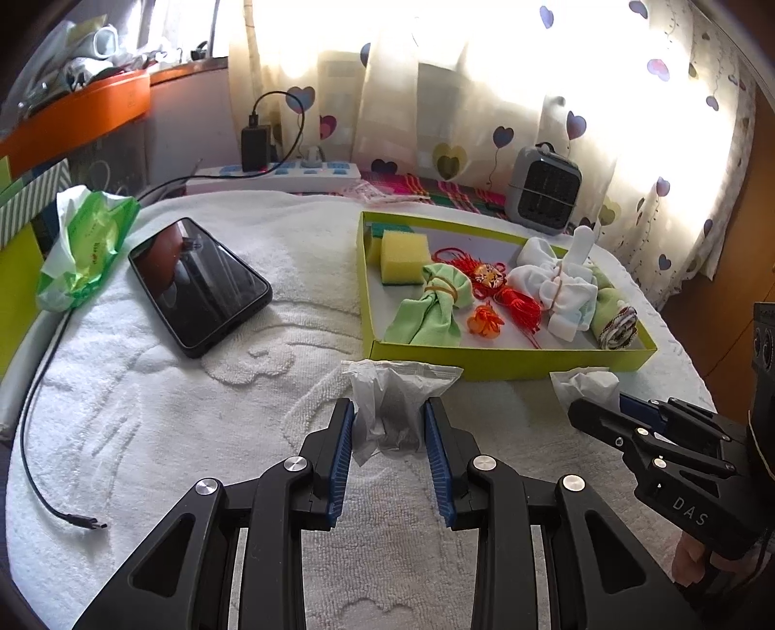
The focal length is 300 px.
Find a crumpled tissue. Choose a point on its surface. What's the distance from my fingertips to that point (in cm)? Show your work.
Where the fingertips would meet: pixel (385, 407), depth ≈ 13.1 cm
Crumpled tissue: pixel (388, 402), depth ≈ 11.4 cm
Ahead = object depth - fingertip depth = 11.4 - 13.1 = -1.7 cm
Right of the fingertips ≈ 0.1 cm
Down from the fingertips ≈ -0.6 cm
Distance = √(ahead² + right² + down²) = √((-1.7)² + 0.1² + (-0.6)²) = 1.8 cm
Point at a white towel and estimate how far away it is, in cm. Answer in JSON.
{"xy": [194, 412], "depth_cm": 13.6}
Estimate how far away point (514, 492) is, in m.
0.06
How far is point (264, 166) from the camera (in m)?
0.35
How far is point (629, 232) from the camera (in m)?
0.60
